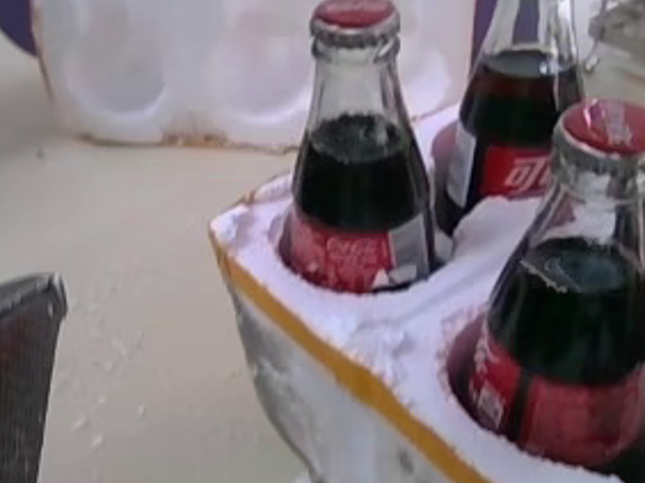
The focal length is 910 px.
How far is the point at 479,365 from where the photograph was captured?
272 millimetres

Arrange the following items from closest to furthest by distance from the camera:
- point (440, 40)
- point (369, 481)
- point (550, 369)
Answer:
point (550, 369), point (369, 481), point (440, 40)

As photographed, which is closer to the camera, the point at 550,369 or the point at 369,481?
the point at 550,369

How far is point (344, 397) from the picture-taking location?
296 mm

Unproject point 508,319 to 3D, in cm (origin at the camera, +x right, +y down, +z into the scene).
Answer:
(5.2, 2.2, 25.7)

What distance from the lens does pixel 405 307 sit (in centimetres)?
29.8

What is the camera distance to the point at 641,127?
236 millimetres

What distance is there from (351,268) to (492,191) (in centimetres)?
7.6

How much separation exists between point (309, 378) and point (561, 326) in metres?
0.10

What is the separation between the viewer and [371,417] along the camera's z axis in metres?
0.29

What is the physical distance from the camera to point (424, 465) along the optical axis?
0.885 feet

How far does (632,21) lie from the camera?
608 millimetres

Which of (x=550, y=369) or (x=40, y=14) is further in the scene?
(x=40, y=14)

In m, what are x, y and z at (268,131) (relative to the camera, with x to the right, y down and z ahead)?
(-0.033, -0.067, 0.551)

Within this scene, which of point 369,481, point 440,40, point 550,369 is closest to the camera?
point 550,369

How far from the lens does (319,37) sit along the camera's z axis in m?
0.29

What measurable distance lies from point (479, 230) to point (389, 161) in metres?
0.05

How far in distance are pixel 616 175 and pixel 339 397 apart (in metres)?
0.12

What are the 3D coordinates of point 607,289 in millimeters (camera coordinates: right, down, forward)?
(75, 13, 246)

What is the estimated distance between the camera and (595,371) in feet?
0.83

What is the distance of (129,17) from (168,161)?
0.09 metres

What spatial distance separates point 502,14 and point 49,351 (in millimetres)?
290
